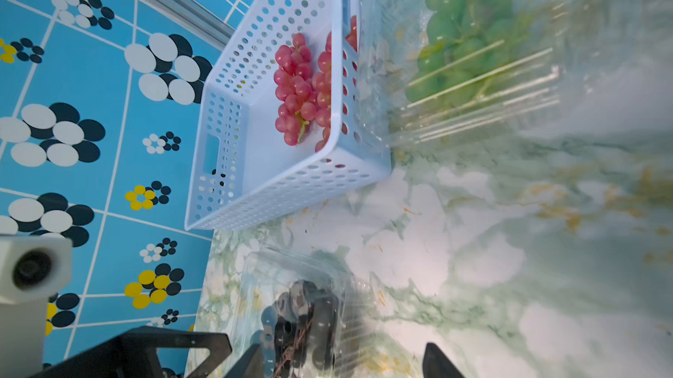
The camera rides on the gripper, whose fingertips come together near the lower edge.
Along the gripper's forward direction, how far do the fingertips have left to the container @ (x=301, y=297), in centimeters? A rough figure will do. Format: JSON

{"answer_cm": 11}

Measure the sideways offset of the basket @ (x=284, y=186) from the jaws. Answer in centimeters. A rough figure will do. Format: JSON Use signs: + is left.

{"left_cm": 5}

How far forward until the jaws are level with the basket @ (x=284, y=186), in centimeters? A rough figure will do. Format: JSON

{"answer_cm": 15}

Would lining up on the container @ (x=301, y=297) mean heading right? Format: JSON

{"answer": false}

